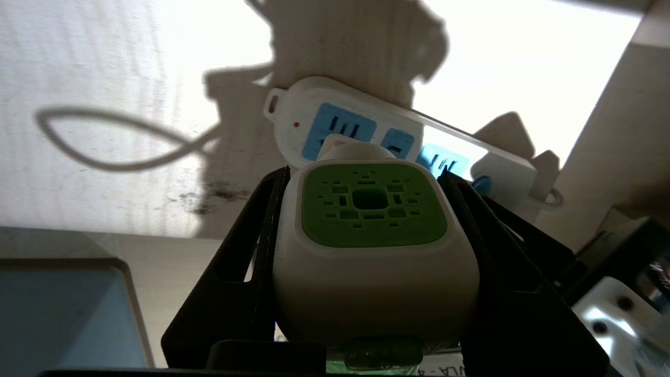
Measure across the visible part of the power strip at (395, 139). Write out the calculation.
Real size: about 17.9 cm
Opposite edges: (264, 112), (534, 168)
Size in the image = sqrt((534 - 264)^2 + (168 - 112)^2) = 276 px
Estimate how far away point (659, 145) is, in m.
1.151
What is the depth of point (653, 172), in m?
1.204
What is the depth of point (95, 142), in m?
0.207
